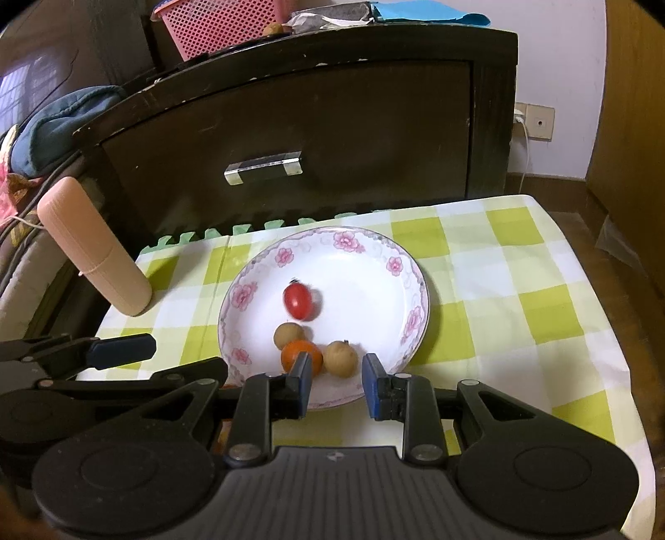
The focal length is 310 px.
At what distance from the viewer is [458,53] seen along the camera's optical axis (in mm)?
205

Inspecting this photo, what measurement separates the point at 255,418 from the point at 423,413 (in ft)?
0.14

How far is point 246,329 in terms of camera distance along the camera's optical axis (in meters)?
0.28

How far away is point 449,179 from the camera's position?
12.54 inches

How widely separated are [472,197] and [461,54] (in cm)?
17.1

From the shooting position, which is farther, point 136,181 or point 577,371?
point 136,181

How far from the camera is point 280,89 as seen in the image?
0.836ft

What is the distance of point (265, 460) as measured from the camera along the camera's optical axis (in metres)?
0.06

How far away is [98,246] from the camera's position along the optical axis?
0.25 m

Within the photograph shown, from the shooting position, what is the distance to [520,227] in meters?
0.29

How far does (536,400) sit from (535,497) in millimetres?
206

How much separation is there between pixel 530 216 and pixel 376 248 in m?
0.19

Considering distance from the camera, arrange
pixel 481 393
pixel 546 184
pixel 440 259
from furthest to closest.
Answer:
pixel 546 184
pixel 440 259
pixel 481 393

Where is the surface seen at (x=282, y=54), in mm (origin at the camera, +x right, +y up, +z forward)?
(-49, 217, 224)

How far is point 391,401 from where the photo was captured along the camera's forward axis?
0.10 m

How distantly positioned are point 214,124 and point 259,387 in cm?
30.9

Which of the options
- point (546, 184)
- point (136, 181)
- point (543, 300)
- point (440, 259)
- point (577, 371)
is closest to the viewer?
point (577, 371)

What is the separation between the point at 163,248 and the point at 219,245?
0.10 meters

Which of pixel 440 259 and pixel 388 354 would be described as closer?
pixel 388 354

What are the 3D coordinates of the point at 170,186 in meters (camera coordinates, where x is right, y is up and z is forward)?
(-0.217, 0.134, 0.351)

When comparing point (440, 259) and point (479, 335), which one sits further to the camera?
point (440, 259)

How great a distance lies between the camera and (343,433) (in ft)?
0.72

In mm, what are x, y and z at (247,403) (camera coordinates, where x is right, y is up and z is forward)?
(-23, -31, 77)
